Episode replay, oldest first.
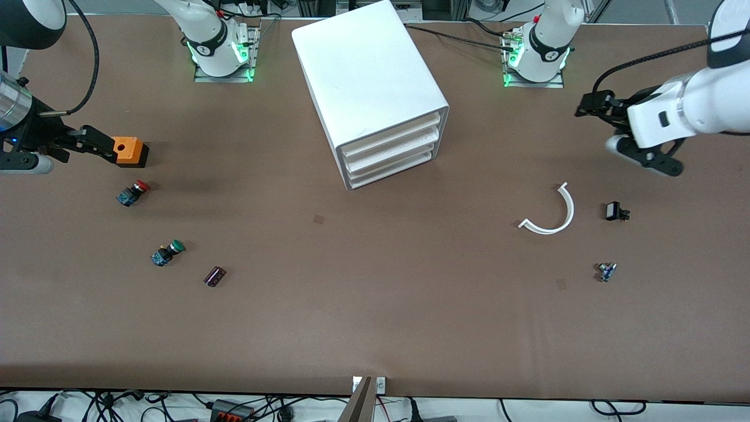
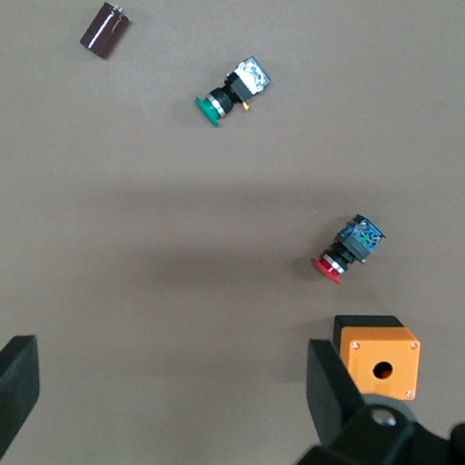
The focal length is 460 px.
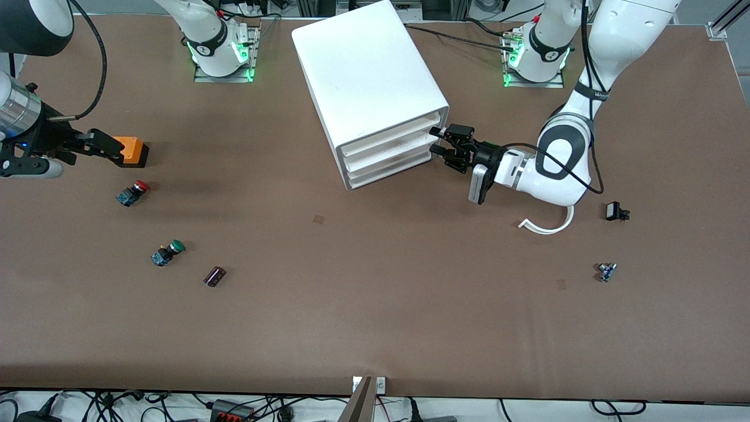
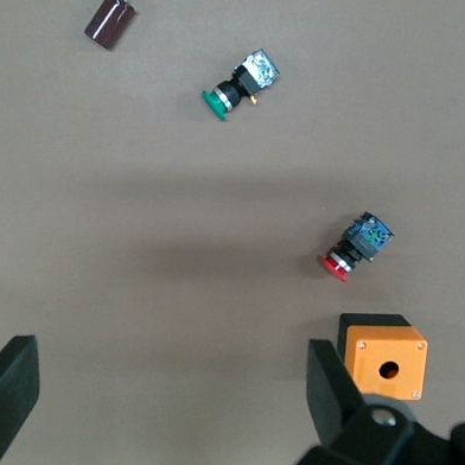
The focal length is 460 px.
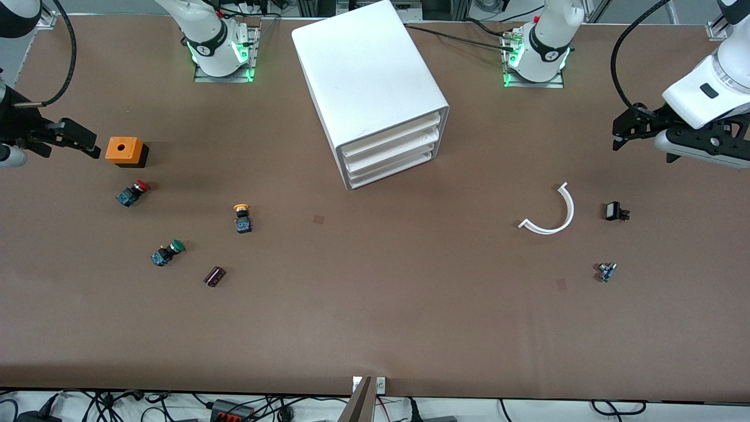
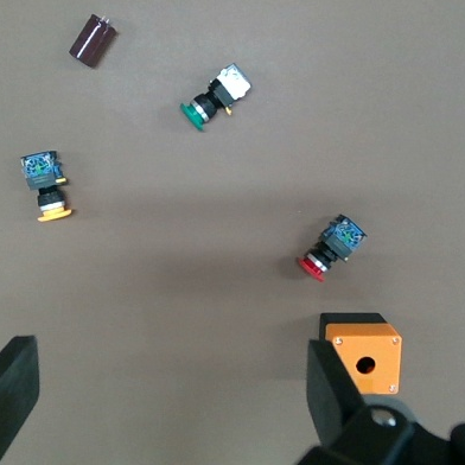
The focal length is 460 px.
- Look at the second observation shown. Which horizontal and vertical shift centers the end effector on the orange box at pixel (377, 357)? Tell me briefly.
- 20.0 cm to the right and 16.9 cm down, roughly.
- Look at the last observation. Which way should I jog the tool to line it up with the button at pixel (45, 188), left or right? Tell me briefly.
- Going by the photo, left.
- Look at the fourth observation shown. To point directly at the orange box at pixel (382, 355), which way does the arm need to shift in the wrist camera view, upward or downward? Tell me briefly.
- In the picture, down.
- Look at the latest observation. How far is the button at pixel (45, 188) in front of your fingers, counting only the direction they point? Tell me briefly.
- The button at pixel (45, 188): 36.9 cm.
